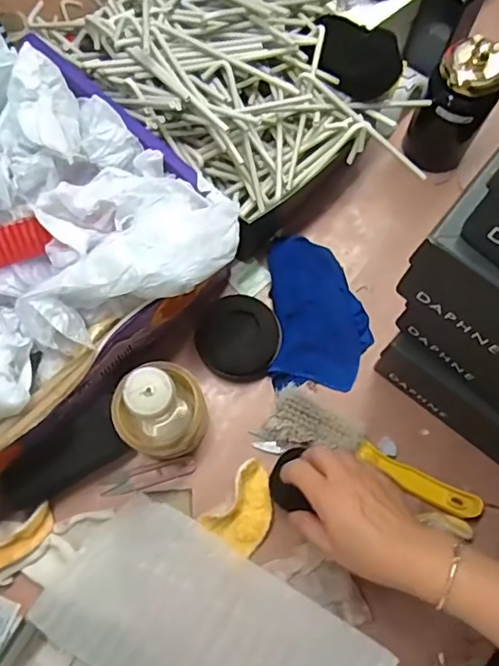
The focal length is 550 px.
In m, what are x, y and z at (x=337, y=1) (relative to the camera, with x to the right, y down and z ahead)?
(0.100, -0.376, 0.627)

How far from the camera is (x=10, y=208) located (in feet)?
1.64

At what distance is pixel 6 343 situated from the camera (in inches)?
17.95

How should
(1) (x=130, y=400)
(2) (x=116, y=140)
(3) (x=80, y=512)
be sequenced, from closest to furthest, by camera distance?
(1) (x=130, y=400) → (2) (x=116, y=140) → (3) (x=80, y=512)

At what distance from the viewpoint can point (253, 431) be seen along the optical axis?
0.60 meters

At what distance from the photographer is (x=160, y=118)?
55.0cm

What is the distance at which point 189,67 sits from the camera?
0.57m

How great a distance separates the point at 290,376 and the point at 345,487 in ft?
0.57

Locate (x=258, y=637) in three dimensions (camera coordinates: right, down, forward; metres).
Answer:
(0.008, 0.254, 0.455)

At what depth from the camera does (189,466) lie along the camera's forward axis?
58.2cm

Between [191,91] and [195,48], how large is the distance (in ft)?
0.18

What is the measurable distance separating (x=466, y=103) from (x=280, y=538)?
1.636 ft

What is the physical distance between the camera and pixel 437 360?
519 mm

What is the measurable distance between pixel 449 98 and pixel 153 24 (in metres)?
0.33

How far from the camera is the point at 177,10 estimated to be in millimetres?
585

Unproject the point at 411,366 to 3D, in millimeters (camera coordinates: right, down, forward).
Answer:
(165, 34, 563)

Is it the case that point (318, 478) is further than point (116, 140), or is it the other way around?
point (116, 140)

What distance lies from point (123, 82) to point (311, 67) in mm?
197

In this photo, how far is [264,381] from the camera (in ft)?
2.01

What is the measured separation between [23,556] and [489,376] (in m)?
0.47

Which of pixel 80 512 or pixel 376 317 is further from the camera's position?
pixel 376 317

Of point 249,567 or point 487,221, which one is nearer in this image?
point 487,221

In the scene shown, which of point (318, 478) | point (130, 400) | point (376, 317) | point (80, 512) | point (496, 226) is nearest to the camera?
point (496, 226)
